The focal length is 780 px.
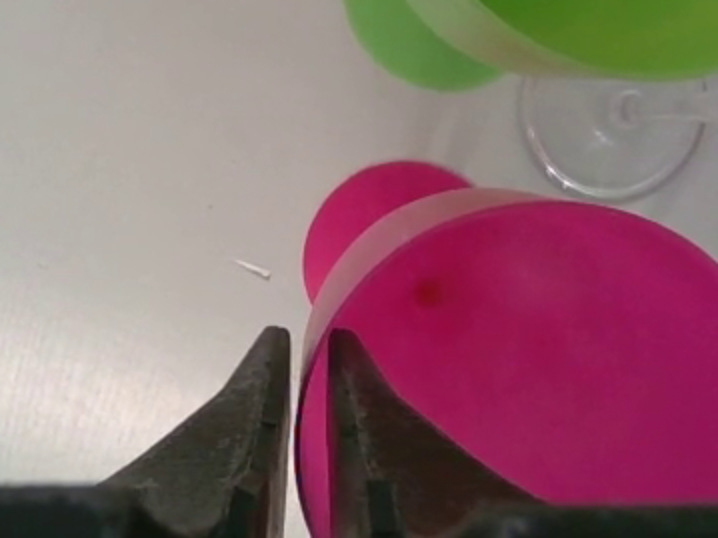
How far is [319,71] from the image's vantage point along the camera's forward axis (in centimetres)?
27.7

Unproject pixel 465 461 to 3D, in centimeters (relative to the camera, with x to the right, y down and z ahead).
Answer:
(1.2, 2.1, 8.7)

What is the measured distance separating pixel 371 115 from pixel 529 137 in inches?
2.29

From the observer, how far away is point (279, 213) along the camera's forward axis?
28.4cm

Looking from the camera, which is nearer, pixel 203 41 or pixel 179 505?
pixel 179 505

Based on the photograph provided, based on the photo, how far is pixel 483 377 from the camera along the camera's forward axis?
0.183 meters

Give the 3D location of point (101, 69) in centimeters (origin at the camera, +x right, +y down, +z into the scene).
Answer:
(-9.1, -7.1, 27.0)

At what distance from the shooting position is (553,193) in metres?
0.293

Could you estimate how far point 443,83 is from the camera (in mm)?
280

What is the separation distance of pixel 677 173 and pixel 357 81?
0.406ft

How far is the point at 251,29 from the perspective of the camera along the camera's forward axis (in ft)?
0.892

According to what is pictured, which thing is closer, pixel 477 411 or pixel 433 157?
pixel 477 411

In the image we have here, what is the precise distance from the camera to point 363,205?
0.922 feet

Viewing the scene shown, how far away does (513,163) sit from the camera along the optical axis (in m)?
0.289

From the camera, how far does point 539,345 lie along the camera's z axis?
0.591 ft

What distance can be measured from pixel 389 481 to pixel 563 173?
229 mm

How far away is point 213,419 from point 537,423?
100 millimetres

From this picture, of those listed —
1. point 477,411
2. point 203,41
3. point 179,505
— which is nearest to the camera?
point 179,505

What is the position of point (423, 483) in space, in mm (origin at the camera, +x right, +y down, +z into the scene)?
(6, 21, 79)

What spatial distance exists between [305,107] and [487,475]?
0.214 metres

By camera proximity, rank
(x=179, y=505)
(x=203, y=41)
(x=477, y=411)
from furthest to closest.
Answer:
(x=203, y=41) → (x=477, y=411) → (x=179, y=505)

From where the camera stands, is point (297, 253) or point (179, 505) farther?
point (297, 253)
